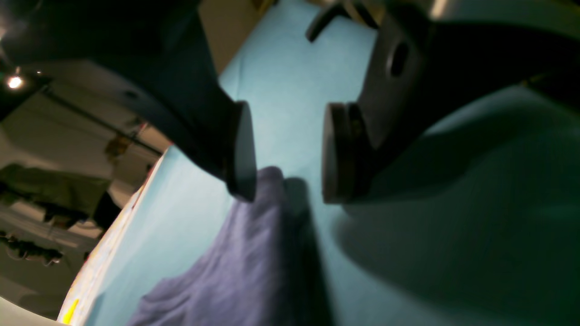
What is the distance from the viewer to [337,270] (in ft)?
0.327

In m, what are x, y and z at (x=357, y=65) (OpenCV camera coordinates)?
(0.046, -0.067, 0.166)

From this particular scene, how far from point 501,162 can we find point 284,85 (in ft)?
0.690

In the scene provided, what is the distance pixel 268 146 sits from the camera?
0.211 metres

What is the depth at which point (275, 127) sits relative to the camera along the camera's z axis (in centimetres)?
22.1

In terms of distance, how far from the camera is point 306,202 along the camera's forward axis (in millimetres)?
132

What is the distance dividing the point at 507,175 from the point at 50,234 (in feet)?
5.933

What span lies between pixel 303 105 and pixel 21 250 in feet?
5.390

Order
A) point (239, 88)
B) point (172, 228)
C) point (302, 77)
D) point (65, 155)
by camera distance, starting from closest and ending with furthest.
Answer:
point (302, 77) → point (172, 228) → point (239, 88) → point (65, 155)

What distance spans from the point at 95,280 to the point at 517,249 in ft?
2.682

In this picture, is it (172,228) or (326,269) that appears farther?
(172,228)

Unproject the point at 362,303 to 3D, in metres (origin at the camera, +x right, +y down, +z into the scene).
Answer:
(0.025, 0.049, 0.086)

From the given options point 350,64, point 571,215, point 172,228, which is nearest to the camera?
point 571,215

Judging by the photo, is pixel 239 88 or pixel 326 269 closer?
pixel 326 269

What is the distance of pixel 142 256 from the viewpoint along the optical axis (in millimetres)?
360

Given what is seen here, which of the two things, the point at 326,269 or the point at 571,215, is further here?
the point at 326,269

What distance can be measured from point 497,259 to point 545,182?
1.04 inches

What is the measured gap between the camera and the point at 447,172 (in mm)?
90

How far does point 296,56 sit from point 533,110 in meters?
0.234

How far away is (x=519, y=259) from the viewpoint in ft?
0.213

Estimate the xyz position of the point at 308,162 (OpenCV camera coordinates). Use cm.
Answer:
(1.1, 0.0, 15.4)

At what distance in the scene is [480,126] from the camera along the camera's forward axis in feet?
0.298

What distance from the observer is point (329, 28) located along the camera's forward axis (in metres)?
0.241
